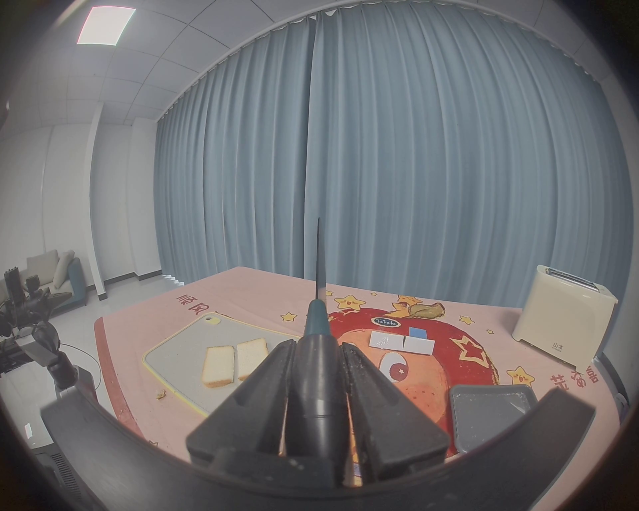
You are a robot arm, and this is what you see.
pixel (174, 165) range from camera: 170.7 centimetres.
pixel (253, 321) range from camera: 35.3 centimetres.
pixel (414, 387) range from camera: 19.3 centimetres.
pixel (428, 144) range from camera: 72.0 centimetres.
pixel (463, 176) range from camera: 69.1 centimetres.
